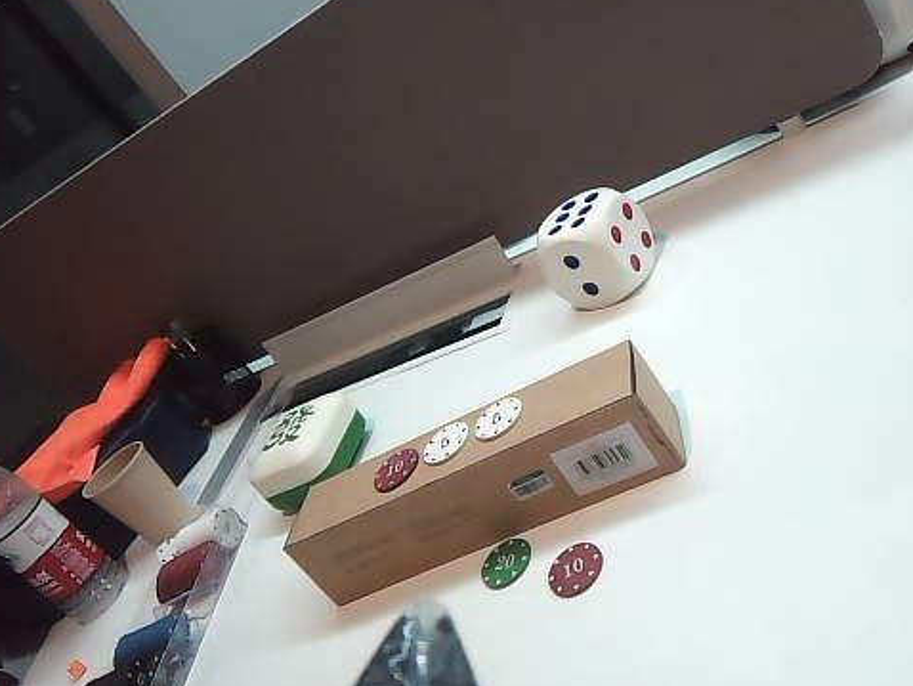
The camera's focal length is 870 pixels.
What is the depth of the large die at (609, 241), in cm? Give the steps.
True size ≈ 10.8 cm
Edge pixels: (545, 278), (648, 220)
Apparent size = √((648 - 545)² + (278 - 220)²) = 118 px
Depth = focal length × true size / apparent size = 870 × 10.8 / 118 = 79.6 cm
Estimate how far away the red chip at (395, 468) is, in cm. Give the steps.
True size ≈ 3.9 cm
Edge pixels: (376, 488), (415, 449)
Apparent size = √((415 - 376)² + (488 - 449)²) = 55 px
Depth = focal length × true size / apparent size = 870 × 3.9 / 55 = 61.7 cm
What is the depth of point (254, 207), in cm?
101.2
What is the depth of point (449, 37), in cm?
84.7
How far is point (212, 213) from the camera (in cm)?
102.7
